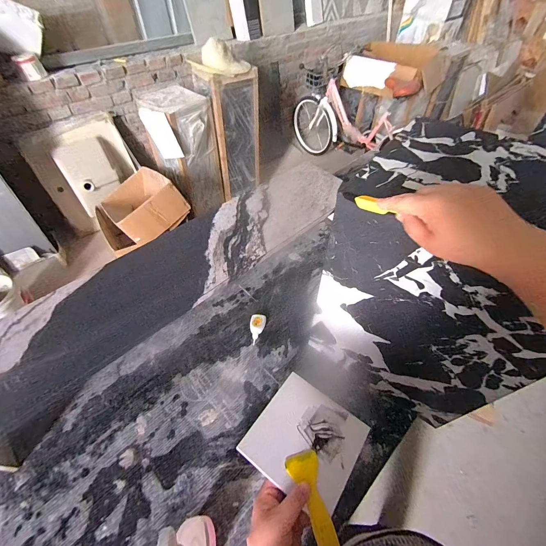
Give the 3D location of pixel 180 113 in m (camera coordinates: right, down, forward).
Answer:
(-0.502, -0.866, 1.527)

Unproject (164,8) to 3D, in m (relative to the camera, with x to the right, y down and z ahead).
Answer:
(-0.694, -1.688, 1.795)

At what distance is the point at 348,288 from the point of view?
0.531m

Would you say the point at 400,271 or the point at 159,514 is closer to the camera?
the point at 400,271

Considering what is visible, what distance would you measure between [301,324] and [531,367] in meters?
0.515

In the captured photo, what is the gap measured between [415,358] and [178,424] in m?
0.542

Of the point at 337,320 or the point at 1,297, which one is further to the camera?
the point at 1,297

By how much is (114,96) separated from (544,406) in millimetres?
2792

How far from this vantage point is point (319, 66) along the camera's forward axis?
1963 millimetres

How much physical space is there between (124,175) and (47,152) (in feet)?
1.370

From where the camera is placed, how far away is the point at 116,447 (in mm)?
625

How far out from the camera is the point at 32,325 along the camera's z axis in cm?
62.3

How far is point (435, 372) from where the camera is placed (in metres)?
0.531

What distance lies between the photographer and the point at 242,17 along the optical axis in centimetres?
192.9

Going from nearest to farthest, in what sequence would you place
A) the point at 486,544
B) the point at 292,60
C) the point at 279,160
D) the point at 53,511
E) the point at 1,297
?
the point at 53,511 < the point at 486,544 < the point at 1,297 < the point at 292,60 < the point at 279,160

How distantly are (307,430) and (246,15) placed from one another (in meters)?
2.491

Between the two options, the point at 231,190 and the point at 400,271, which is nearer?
the point at 400,271

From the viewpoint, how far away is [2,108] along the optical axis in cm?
151.4

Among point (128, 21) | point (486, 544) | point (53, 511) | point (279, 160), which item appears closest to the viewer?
point (53, 511)

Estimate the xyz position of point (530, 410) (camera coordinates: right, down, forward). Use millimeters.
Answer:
(1136, 608, 1241)

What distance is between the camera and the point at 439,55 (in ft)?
6.886

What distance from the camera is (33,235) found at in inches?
71.52

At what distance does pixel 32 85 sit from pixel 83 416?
6.143 ft
